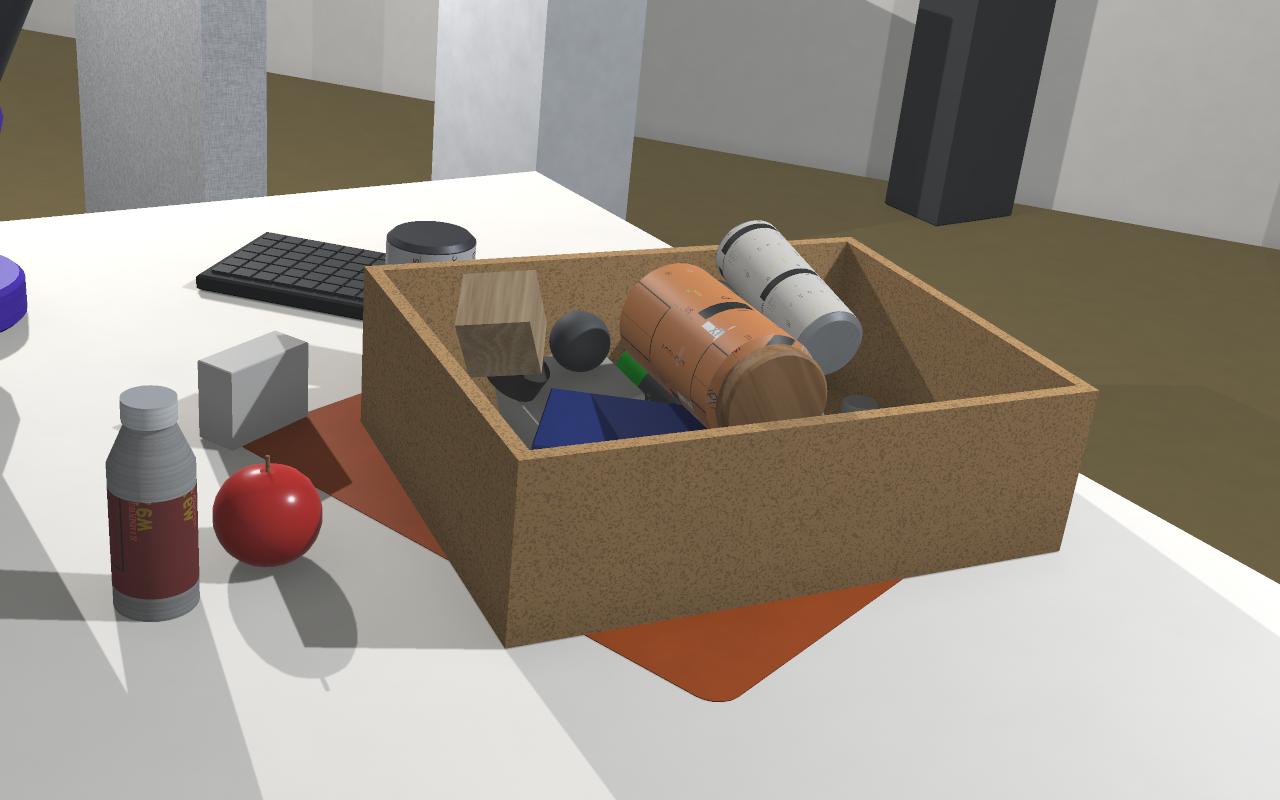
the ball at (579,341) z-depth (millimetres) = 1035
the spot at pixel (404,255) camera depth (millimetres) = 1095
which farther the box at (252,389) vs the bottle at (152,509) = box
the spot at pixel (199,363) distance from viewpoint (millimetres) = 1028
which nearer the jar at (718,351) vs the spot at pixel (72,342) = jar at (718,351)
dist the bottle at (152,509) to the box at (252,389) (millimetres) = 228
